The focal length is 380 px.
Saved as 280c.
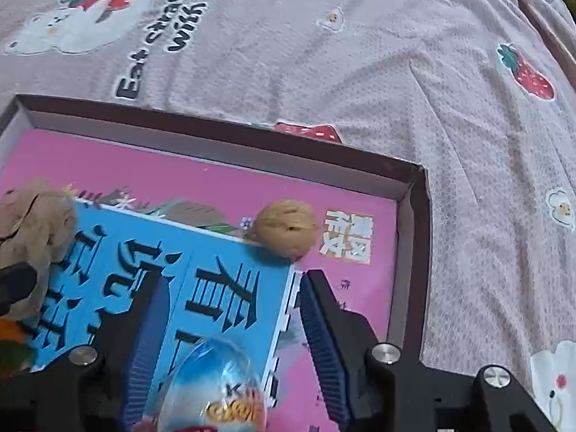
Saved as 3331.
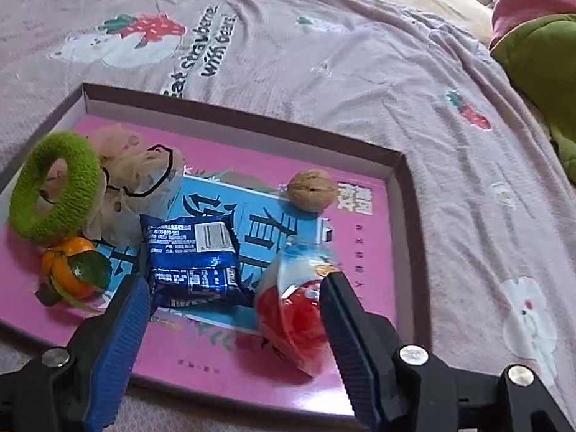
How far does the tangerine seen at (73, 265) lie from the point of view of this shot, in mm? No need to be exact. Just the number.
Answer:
198
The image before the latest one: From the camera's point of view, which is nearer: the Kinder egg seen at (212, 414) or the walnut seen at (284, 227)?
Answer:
Kinder egg
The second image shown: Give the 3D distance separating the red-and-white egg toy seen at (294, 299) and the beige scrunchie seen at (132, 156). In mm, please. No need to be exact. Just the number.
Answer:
144
